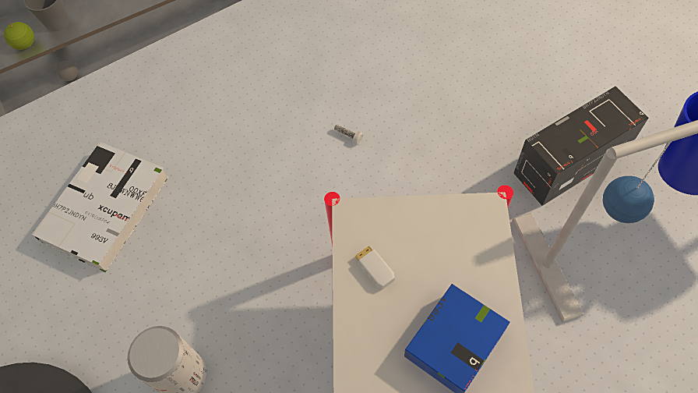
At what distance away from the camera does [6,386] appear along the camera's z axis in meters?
0.869

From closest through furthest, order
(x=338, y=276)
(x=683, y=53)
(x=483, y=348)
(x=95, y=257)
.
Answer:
(x=483, y=348), (x=338, y=276), (x=95, y=257), (x=683, y=53)

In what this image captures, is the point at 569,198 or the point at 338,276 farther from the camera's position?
the point at 569,198

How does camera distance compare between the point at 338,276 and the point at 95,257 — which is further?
the point at 95,257

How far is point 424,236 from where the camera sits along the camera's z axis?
753 millimetres

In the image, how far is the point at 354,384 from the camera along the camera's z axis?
0.680 m

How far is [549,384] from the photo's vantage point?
848mm

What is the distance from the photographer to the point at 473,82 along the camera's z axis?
107.6 cm

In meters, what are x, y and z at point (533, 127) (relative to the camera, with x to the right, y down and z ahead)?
(0.288, -0.108, 1.030)

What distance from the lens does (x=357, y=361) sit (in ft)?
2.265

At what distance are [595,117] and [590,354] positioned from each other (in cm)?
32.4

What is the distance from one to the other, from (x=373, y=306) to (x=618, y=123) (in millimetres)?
457

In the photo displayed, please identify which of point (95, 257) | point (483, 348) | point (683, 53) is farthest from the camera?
point (683, 53)

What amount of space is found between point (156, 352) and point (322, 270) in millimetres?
263

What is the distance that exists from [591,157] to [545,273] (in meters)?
0.173

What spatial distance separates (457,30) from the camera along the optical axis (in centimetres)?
112.7

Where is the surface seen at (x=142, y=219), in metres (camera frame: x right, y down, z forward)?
(-0.310, 0.034, 0.987)

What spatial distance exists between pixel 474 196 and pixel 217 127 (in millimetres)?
470

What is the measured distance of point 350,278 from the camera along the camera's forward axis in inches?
28.86

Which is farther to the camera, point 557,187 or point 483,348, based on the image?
point 557,187

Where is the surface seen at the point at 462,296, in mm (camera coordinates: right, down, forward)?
(118, 104, 686)

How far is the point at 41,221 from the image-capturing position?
37.80 inches

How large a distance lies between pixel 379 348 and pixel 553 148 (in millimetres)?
394
